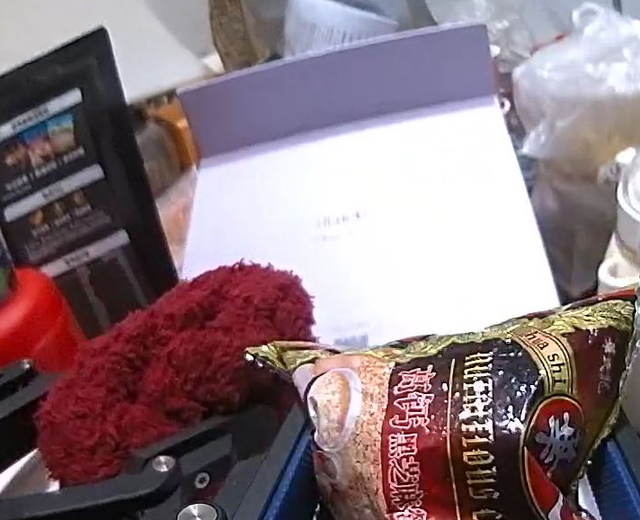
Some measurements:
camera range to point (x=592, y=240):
35.4 cm
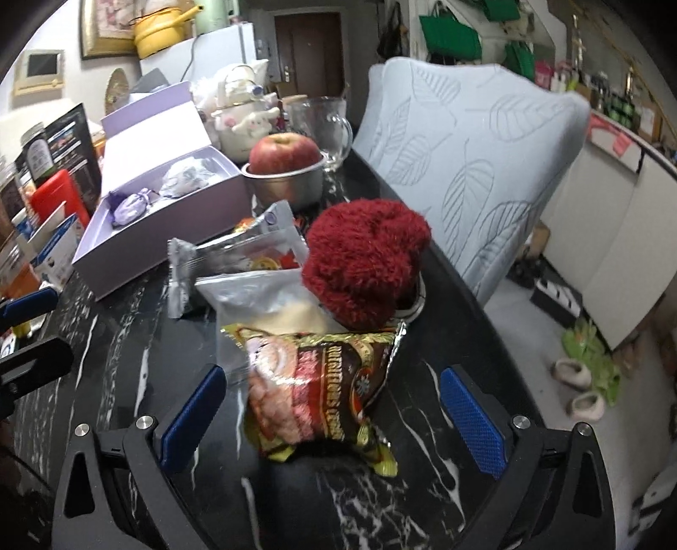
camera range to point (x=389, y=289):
12.3 cm
